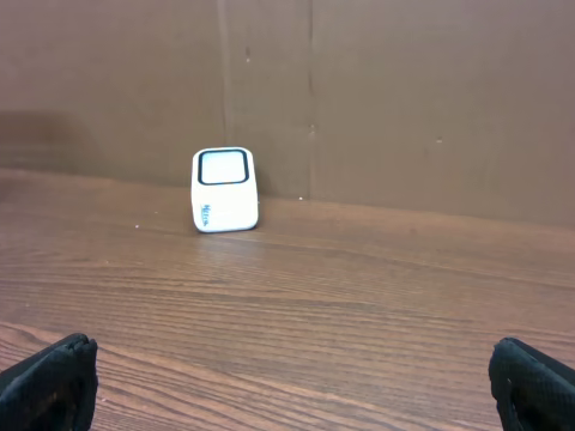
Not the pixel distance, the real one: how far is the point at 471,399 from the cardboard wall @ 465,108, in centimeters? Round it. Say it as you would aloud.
Thirty-eight centimetres
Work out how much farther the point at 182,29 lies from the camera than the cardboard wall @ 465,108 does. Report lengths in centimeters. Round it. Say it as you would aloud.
Eight centimetres
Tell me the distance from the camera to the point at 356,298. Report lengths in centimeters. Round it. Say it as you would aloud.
Forty-two centimetres
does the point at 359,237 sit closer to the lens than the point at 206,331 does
No
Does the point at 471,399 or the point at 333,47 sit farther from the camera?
The point at 333,47
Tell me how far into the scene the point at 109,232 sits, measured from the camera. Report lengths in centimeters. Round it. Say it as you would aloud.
Fifty-six centimetres
